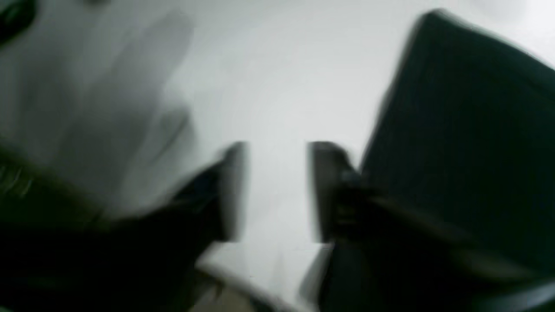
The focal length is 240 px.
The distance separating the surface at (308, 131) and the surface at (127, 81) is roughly 25 cm.
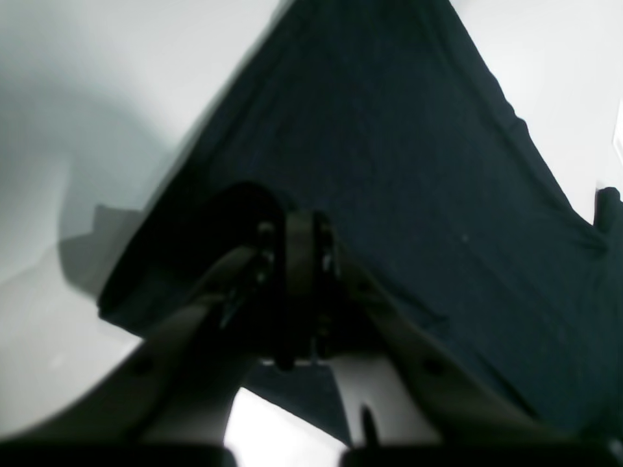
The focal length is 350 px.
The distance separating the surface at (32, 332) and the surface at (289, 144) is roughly 16 cm.
